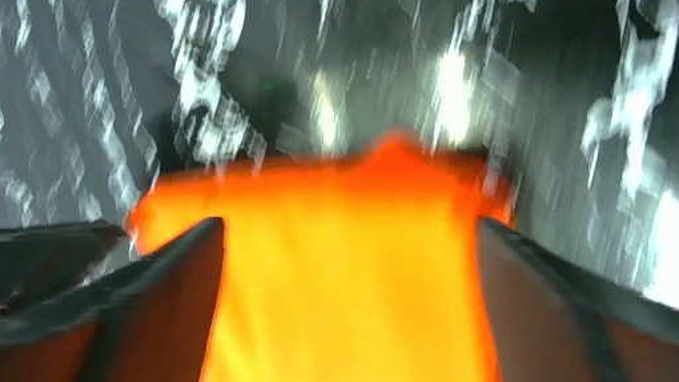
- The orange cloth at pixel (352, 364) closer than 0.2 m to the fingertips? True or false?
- true
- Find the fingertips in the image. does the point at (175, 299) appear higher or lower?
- lower
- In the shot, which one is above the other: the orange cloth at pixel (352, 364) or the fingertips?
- the fingertips
